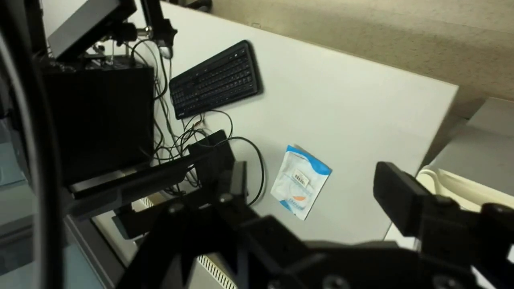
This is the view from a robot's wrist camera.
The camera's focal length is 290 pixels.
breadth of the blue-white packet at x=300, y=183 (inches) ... 5.3
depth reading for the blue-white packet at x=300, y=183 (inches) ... 31.9
